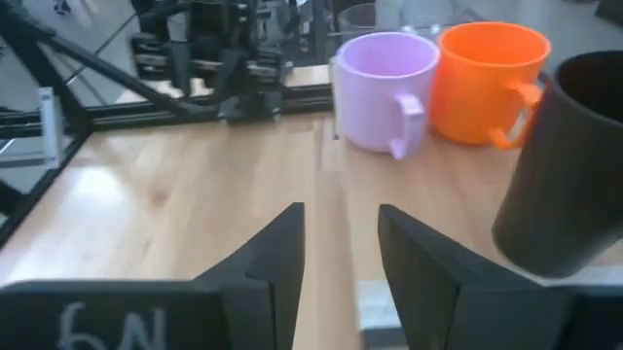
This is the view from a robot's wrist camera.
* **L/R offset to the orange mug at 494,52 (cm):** right by 16.0
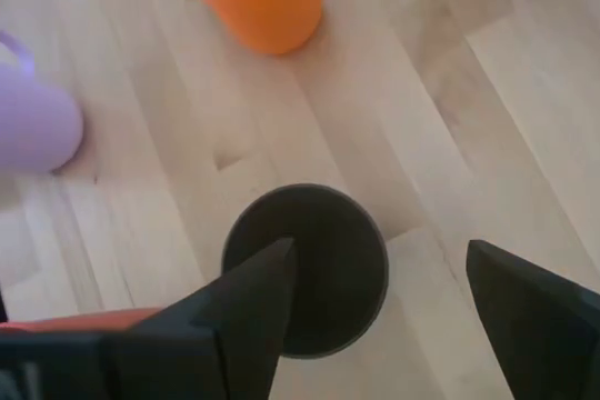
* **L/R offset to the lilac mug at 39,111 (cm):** left by 25.9
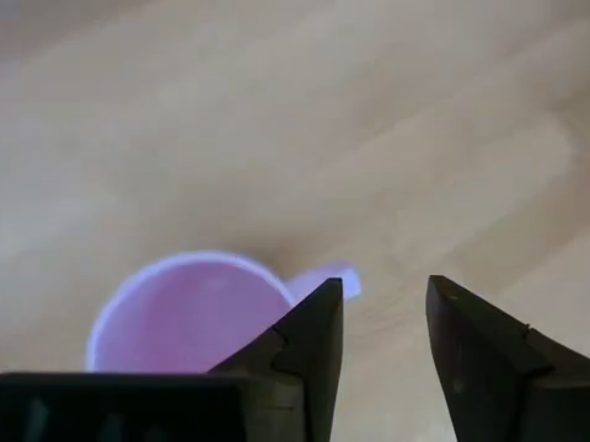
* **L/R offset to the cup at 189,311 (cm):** left by 10.3
